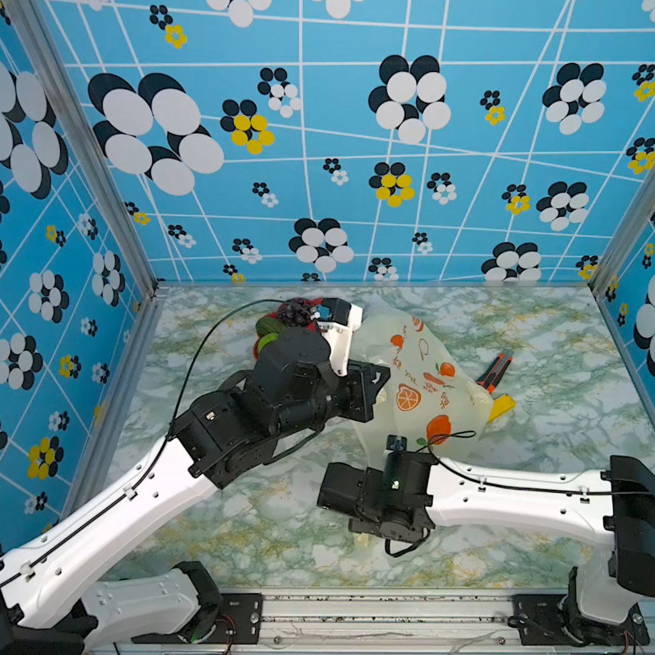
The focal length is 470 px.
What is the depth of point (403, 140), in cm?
97.3
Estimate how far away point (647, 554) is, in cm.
39.8
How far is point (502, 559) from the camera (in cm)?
81.4
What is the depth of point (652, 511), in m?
0.474
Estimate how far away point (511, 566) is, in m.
0.805
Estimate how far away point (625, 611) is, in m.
0.592
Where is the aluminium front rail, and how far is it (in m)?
(626, 635), 0.731 m
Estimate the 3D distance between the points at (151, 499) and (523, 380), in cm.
84.2
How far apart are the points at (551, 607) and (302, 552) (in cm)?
41.6
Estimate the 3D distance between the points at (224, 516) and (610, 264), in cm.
107.5
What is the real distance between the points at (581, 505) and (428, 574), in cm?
44.3
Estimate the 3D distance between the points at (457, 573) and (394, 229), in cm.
74.7
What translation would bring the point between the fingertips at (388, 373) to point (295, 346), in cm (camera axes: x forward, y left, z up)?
-17.8, 11.0, 4.4
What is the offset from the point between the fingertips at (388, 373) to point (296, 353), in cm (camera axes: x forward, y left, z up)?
-18.6, 10.8, 3.7
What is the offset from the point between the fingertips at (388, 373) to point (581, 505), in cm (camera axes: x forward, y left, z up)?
-20.2, -16.3, -10.5
